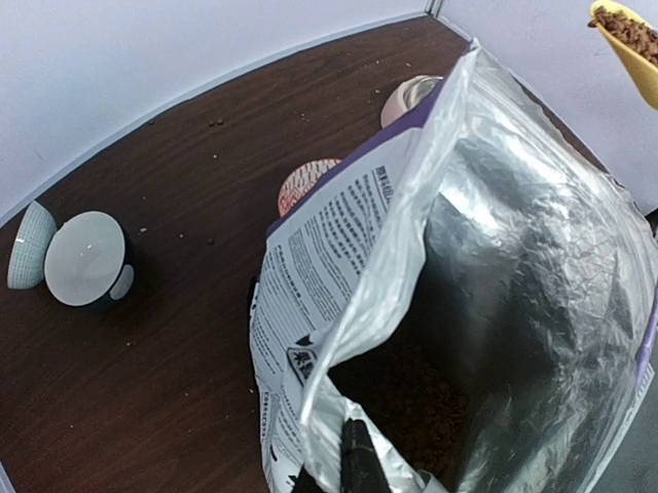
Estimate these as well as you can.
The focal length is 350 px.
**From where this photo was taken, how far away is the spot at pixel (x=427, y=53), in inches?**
That's 23.1 inches.

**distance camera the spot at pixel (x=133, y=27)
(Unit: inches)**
I'd estimate 13.1 inches.

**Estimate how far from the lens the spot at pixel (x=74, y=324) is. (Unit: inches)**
Somewhere near 13.0 inches.

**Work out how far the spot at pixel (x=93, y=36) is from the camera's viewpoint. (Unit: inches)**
11.9 inches from the camera.

